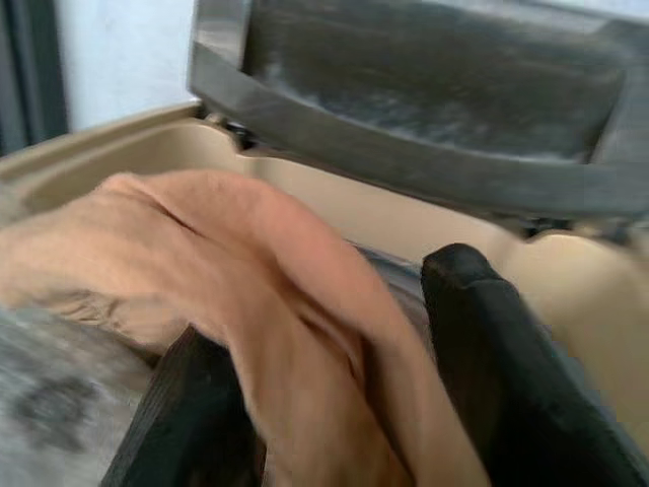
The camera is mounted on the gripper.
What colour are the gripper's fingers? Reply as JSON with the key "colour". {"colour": "black"}
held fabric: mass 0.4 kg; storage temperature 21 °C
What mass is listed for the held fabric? The held fabric's listed mass is 0.4 kg.
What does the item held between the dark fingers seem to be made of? Soft woven fabric
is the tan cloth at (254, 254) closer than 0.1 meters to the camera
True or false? True.
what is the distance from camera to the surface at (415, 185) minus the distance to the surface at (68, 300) 0.311 meters.
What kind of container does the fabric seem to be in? It seems to be in a beige plastic bin or tub with raised sides.
